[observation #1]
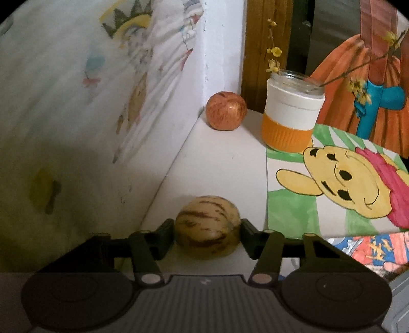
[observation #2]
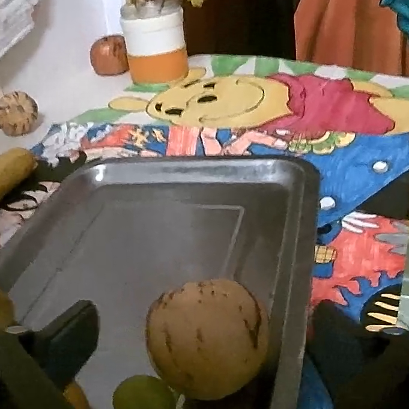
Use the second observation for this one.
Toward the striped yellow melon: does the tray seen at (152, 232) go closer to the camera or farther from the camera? Closer
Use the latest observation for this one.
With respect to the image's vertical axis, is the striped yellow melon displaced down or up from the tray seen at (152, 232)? Down
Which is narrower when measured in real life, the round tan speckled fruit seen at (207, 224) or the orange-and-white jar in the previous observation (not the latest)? The round tan speckled fruit
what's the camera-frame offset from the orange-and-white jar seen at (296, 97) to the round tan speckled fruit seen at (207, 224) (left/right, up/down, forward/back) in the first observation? Left by 108 mm, down by 127 mm, back by 77 mm
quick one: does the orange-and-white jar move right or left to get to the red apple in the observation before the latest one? Left
